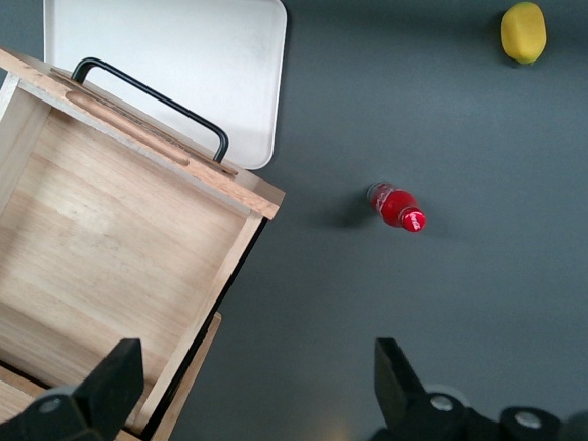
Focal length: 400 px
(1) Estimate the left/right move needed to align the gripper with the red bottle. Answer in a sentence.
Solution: The off-center distance of the red bottle from the gripper centerline is 15.5 centimeters to the right.
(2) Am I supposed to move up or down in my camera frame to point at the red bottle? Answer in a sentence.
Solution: To line up on the red bottle, the camera view shows the gripper should go up.
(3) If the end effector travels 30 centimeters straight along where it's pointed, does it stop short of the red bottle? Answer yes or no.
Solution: Yes.
